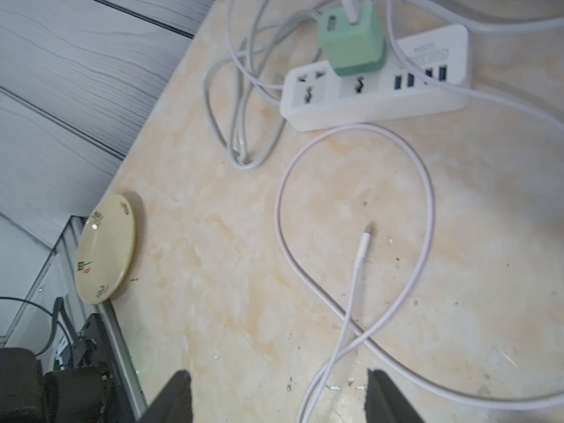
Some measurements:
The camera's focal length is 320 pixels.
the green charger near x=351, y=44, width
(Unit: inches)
Around 2 in across.
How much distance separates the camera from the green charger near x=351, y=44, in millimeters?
That's 232 mm.
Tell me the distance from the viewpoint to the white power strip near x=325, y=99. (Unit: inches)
It's about 11 in away.
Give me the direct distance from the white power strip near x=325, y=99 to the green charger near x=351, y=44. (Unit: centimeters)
~6 cm
